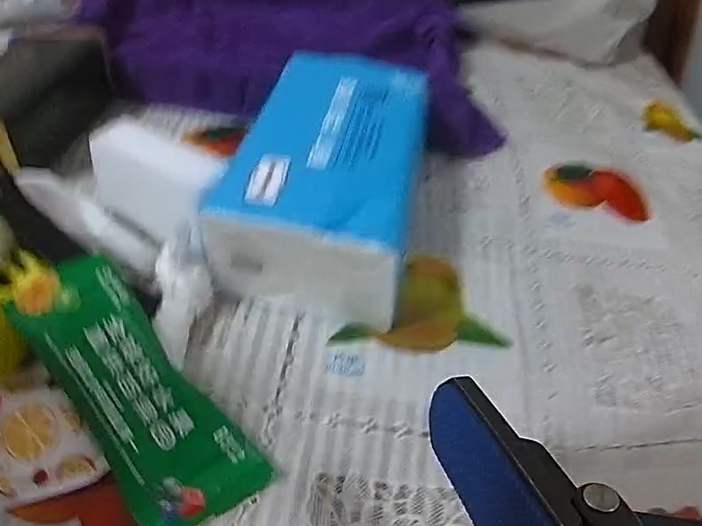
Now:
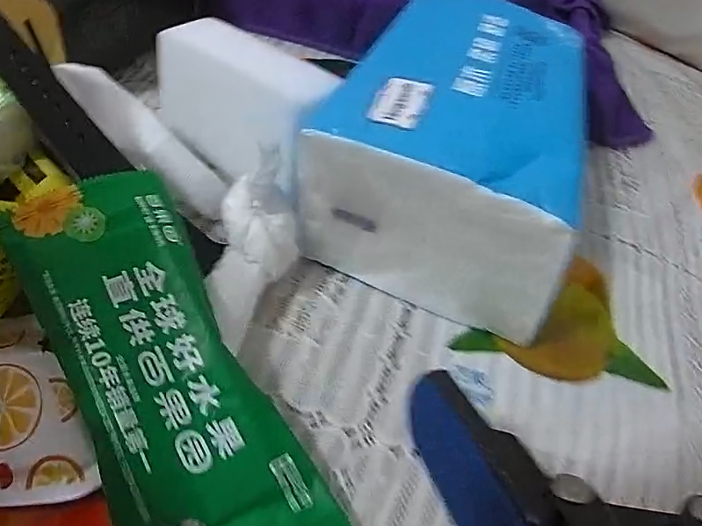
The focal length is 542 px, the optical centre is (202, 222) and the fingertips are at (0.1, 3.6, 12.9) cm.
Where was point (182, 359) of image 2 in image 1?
[145, 376]
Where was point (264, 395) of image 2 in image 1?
[204, 393]
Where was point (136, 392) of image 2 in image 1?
[120, 403]
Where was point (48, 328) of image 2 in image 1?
[54, 372]
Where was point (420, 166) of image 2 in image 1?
[282, 227]
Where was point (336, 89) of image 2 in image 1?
[224, 173]
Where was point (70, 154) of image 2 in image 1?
[43, 247]
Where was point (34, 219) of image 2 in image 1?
[30, 300]
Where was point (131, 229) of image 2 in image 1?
[96, 296]
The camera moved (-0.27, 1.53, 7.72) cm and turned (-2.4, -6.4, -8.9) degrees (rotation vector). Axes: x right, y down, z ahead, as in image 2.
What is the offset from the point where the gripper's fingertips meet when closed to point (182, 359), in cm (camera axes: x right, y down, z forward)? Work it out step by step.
Match in image 1: (145, 376)
Lens distortion: too large to triangulate
Depth ≈ 14.1 cm
Right of the camera = (x − centre x) × depth / focal length = (182 − 202) × 14.1 / 542 = -0.5 cm
Down from the camera = (y − centre y) × depth / focal length = (359 − 222) × 14.1 / 542 = 3.6 cm
Offset = (right, down, depth) − fingertips = (-0.5, 3.6, 14.1) − (0.1, 3.6, 12.9) = (-0.6, 0.0, 1.2) cm
Between the fingers? maybe
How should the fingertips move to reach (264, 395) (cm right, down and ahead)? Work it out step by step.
Match in image 1: (204, 393)
Lens distortion: too large to triangulate
Depth ≈ 14.0 cm
Right of the camera ≈ 1.7 cm
Down from the camera ≈ 4.7 cm
Offset = (right, down, depth) − fingertips = (1.7, 4.7, 14.0) − (0.1, 3.6, 12.9) = (1.6, 1.1, 1.1) cm
Between the fingers? maybe
